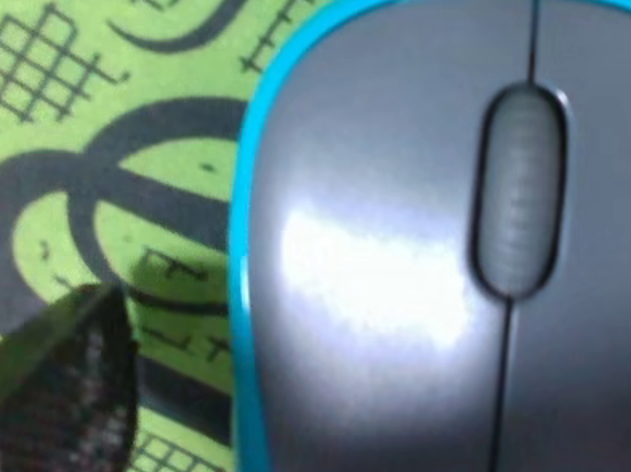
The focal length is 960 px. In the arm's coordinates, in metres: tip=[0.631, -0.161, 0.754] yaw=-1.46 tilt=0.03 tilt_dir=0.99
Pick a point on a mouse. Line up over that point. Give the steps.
Mouse: at (508, 223)
Going straight down, the gripper lands at: (494, 354)
Error right in the picture ≈ 0.001 m
Error up in the picture ≈ 0.027 m
Picture right, in the arm's axes = (cos(yaw), sin(yaw)) = (cos(-1.46), sin(-1.46)) = (0.111, -0.994)
Picture up, in the arm's axes = (-sin(yaw), cos(yaw)) = (0.994, 0.111)
Move = error right × picture right + error up × picture up = 0.001 × (0.111, -0.994) + 0.027 × (0.994, 0.111) = (0.027, 0.002) m
New position = tip + move = (0.631, -0.161) + (0.027, 0.002) = (0.658, -0.159) m
Length of the move = √(0.027² + 0.002²) = 0.027 m
Lined up to begin with (within 0.02 m)? 0.027 ≥ 0.02, so no
